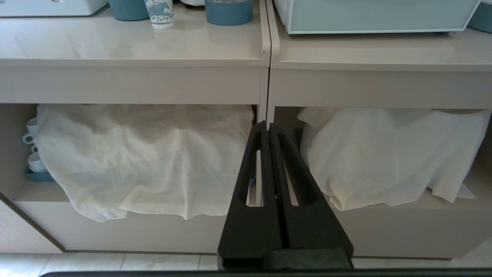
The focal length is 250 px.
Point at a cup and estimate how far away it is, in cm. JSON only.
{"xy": [159, 24], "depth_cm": 57.4}
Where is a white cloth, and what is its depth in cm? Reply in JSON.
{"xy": [144, 159], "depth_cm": 76.7}
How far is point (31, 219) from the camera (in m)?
0.88
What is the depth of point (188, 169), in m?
0.76
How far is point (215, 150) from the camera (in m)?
0.76
